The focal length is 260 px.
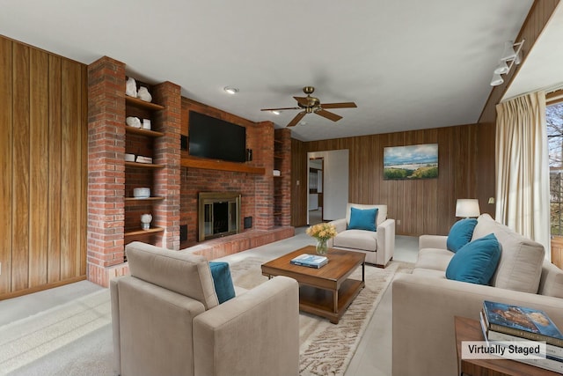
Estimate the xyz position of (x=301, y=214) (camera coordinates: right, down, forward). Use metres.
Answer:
(0.58, 0.77, 7.66)

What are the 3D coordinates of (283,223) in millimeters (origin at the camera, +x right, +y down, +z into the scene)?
(52, 836, 6254)

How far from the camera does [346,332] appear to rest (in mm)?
2057

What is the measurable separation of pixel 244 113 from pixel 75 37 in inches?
110

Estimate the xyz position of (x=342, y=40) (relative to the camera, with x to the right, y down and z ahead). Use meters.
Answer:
(0.59, -1.41, 2.53)

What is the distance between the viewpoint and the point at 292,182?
7336 mm

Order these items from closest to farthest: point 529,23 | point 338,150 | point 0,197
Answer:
point 529,23
point 0,197
point 338,150

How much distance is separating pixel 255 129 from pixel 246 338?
4967 mm

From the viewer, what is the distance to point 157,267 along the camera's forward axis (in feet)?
4.39

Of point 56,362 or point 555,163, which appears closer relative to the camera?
point 56,362

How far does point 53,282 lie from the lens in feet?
9.43

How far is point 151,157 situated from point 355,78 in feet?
9.85

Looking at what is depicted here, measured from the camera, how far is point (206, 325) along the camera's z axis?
1.04 meters

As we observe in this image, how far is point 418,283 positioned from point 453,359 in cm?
38

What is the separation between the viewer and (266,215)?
5621mm

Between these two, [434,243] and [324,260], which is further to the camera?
[434,243]

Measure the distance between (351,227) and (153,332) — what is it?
3.57 meters

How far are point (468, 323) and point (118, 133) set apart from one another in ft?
11.6

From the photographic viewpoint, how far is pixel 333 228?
2.87 m

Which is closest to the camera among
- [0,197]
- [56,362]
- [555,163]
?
[56,362]

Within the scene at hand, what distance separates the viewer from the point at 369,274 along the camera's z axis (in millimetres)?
3416

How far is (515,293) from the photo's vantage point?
4.21ft
